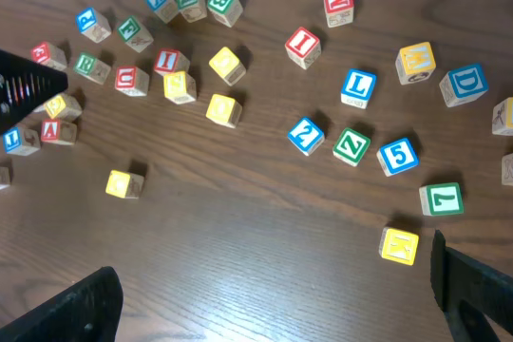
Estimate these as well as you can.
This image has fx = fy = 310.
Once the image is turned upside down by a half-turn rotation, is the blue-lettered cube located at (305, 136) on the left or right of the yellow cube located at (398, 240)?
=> Right.
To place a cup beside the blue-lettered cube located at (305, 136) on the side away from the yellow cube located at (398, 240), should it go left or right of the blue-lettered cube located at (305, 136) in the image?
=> Left.
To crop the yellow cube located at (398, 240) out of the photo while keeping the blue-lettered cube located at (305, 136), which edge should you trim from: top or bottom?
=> Bottom.
